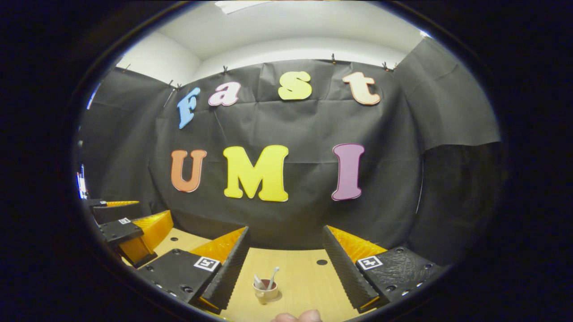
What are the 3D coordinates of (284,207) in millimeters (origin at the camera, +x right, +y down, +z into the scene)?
(-12, 232, 670)

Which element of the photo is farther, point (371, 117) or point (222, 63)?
point (222, 63)

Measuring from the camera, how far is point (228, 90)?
2.601ft

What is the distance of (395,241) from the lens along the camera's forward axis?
0.53m

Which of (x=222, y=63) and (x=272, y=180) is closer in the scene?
(x=272, y=180)

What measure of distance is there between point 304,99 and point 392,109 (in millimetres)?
564

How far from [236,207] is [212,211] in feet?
0.49

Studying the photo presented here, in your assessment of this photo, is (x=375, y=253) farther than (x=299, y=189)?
No

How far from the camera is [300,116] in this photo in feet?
2.46

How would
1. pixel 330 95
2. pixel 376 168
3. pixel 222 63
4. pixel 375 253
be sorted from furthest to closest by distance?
pixel 222 63, pixel 330 95, pixel 376 168, pixel 375 253

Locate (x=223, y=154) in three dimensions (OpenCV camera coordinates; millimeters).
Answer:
(-345, -66, 722)

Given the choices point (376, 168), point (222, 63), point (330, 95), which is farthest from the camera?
point (222, 63)

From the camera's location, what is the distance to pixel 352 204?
25.05 inches

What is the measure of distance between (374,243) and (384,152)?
0.57 meters

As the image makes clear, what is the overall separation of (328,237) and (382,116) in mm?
836

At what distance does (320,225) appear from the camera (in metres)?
0.65

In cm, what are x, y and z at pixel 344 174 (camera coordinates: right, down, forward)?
(27.1, 5.0, 64.4)

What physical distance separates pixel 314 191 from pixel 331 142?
28.3cm

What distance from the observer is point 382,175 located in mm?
629

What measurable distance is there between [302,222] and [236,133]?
631 millimetres

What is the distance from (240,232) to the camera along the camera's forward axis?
0.13 meters

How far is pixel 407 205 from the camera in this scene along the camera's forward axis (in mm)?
567

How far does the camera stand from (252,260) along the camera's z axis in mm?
527
